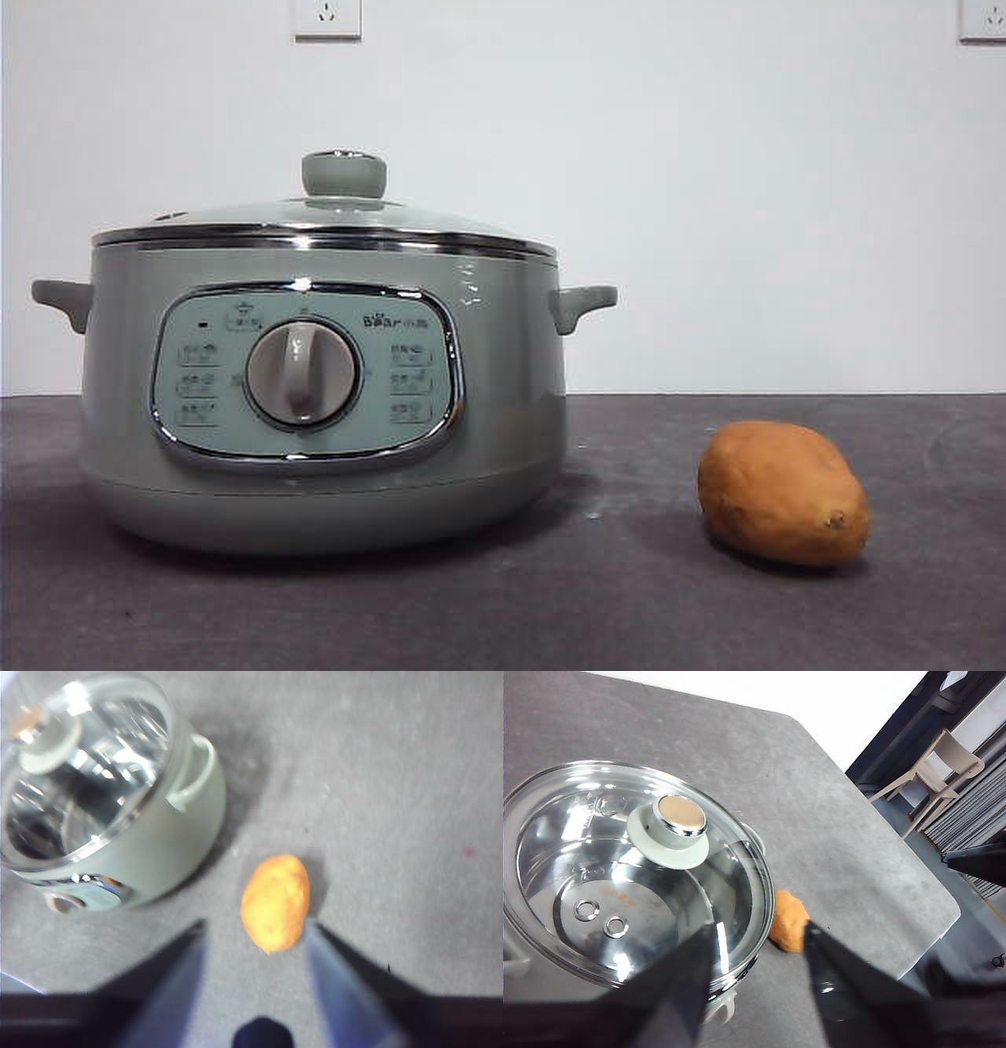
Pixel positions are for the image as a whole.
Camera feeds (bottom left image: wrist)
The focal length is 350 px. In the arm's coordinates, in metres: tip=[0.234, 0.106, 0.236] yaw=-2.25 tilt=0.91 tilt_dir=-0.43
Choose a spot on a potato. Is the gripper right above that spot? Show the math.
Potato: at (275, 901)
Spot straight below the gripper: (328, 1002)
Offset right in the picture ≈ -0.033 m
Offset up in the picture ≈ 0.079 m
Picture right, in the arm's axes = (cos(yaw), sin(yaw)) = (cos(-2.25), sin(-2.25)) = (-0.628, -0.778)
Picture up, in the arm's axes = (-sin(yaw), cos(yaw)) = (0.778, -0.628)
Move = offset right · picture right + offset up · picture up = -0.033 · (-0.628, -0.778) + 0.079 · (0.778, -0.628) = (0.082, -0.024) m
Goal = tip + move = (0.234, 0.106) + (0.082, -0.024) = (0.316, 0.082) m
Distance to move = √(0.082² + (-0.024)²) = 0.085 m
Lined up (within 0.02 m)? 0.085 ≥ 0.02, so no
